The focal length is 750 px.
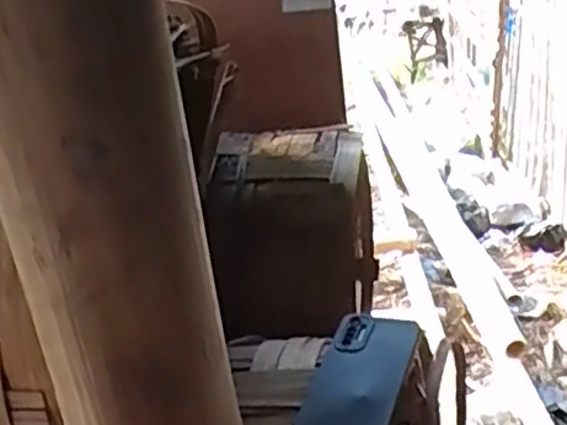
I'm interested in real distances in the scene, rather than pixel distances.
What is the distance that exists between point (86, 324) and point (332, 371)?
0.377 meters

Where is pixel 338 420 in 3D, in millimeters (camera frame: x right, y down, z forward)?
(44, 168, 598)

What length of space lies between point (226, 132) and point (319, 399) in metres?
0.559

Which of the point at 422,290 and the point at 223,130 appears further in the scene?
the point at 422,290

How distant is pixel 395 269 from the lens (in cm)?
278.1

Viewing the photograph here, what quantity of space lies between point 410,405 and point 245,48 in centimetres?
60.2

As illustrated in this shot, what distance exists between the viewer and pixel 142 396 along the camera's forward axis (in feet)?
1.093

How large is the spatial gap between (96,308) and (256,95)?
0.808 metres

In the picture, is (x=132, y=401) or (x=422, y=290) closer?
(x=132, y=401)

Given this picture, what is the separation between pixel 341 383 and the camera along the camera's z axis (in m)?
0.637

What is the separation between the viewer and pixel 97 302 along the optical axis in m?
0.313

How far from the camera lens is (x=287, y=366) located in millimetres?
698

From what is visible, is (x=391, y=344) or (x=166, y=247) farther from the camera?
(x=391, y=344)

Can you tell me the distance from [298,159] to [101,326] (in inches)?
24.30

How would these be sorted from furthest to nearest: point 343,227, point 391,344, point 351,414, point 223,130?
point 223,130
point 343,227
point 391,344
point 351,414

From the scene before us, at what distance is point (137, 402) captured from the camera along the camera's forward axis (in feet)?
1.096

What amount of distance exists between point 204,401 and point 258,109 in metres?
0.802

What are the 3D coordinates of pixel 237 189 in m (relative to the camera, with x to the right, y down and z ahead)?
(-0.057, -0.028, 0.944)

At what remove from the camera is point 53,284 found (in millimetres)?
310

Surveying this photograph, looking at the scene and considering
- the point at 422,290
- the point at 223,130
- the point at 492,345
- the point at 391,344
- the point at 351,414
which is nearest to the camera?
the point at 351,414

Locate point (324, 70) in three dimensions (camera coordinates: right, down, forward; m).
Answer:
(0.066, -0.231, 1.223)

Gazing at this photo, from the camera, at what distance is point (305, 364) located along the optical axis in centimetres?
69.6

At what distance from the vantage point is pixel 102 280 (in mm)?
310
